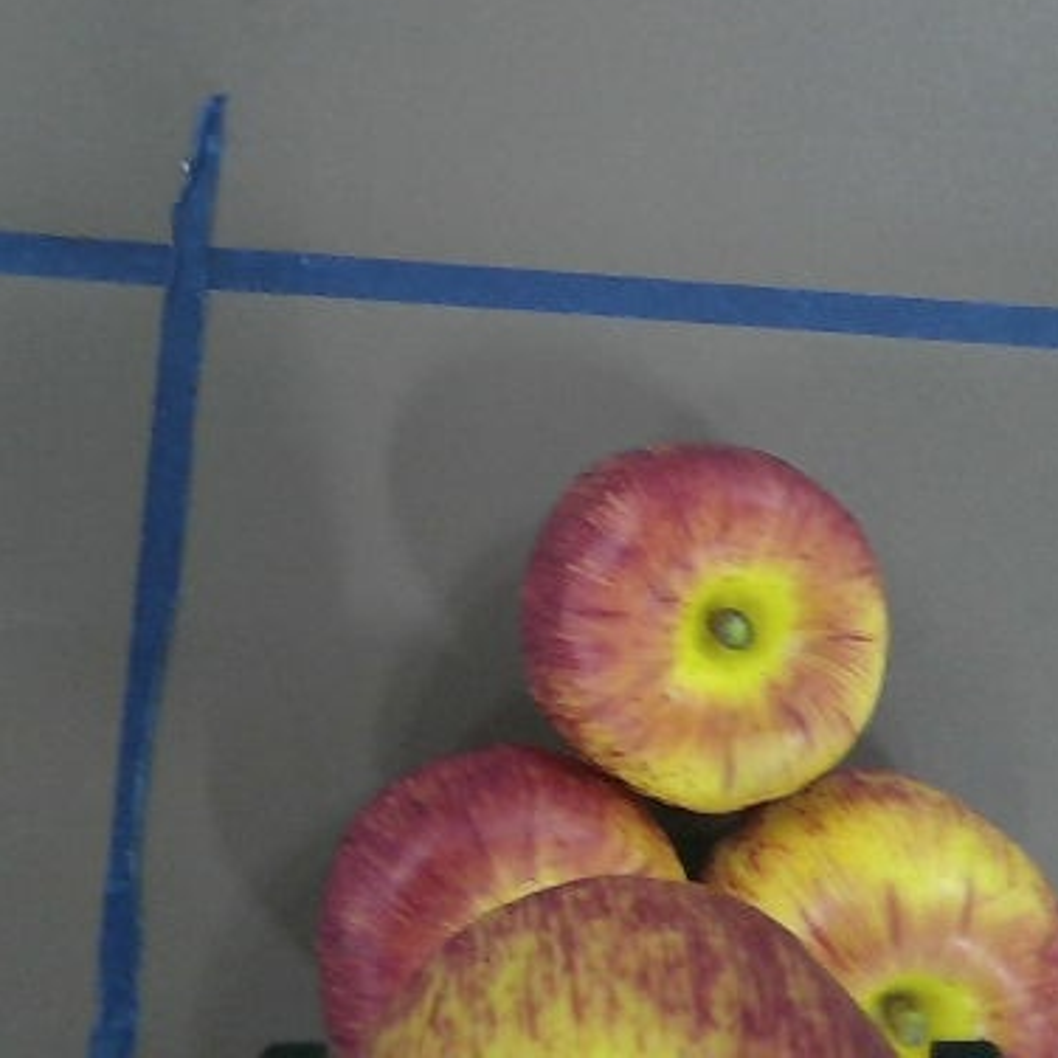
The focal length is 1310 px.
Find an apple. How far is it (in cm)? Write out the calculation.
Location: (707, 634)
Edge pixels: (704, 445), (704, 811)
Span in pixels = 811 - 445 = 366 px
True span ≈ 6.7 cm
Distance from the camera = focal length · true span / span in pixels = 1310 · 6.7 / 366 = 24.0 cm
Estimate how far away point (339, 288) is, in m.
0.299
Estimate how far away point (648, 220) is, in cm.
30.6
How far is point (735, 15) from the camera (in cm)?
31.2
